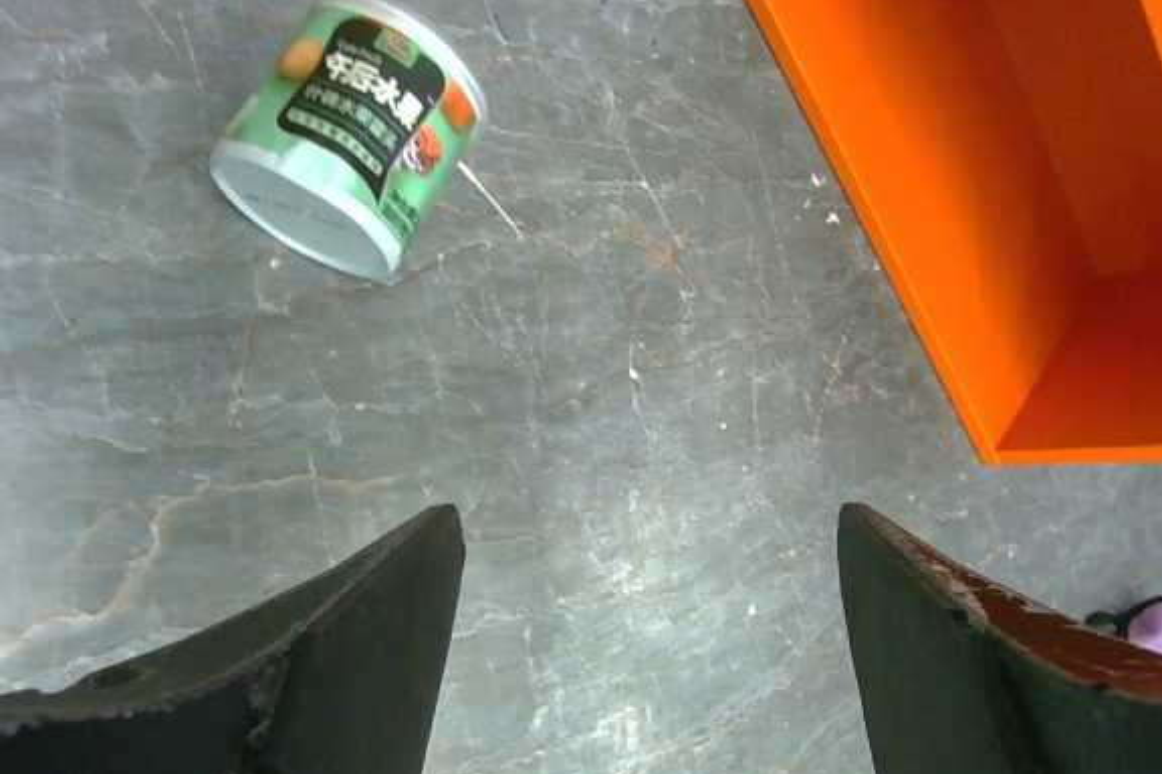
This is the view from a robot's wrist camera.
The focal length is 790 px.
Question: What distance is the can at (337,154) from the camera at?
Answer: around 23.3cm

